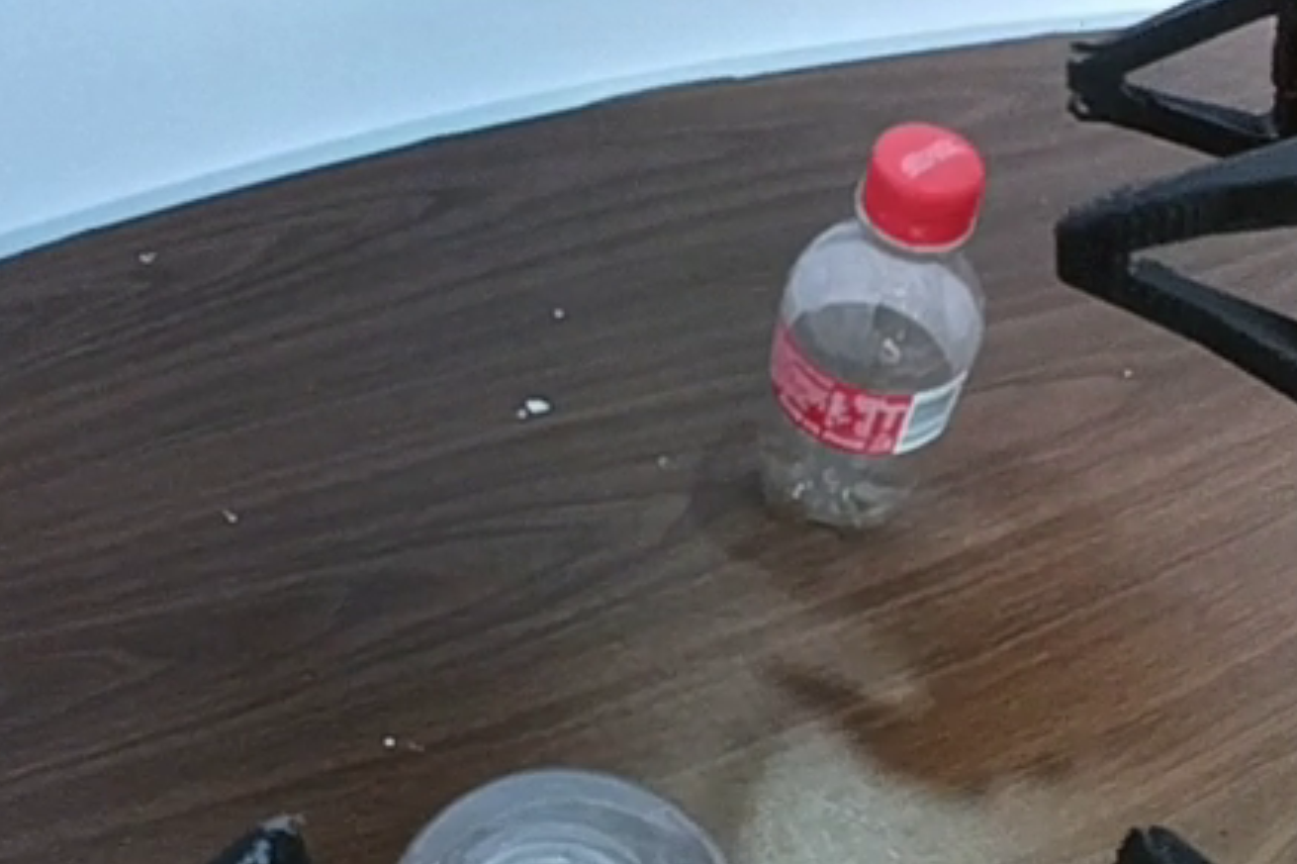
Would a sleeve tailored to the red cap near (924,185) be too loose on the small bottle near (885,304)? No.
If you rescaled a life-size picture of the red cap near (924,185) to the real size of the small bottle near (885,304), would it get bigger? Yes.
